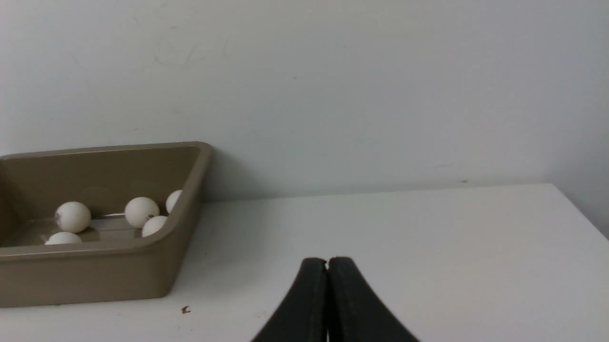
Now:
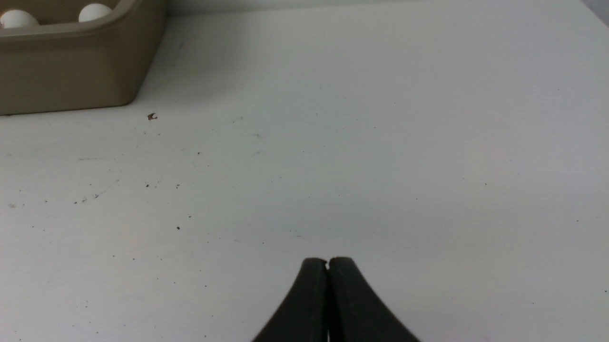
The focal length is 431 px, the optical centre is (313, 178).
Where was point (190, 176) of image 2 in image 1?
out of view
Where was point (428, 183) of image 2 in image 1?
out of view
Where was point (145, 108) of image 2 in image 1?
[179, 299]
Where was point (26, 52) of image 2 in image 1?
[86, 260]
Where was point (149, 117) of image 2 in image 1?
[183, 310]
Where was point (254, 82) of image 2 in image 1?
[277, 274]
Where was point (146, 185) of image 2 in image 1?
out of view
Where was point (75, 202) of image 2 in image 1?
out of view
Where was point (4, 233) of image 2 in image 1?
out of view
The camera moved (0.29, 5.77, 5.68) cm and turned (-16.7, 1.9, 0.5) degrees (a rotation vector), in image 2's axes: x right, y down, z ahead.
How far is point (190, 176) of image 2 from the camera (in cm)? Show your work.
In image 1: out of view, so can't triangulate
Depth: about 32.6 cm
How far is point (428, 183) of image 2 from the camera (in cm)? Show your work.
In image 1: out of view, so can't triangulate
Depth: about 30.9 cm
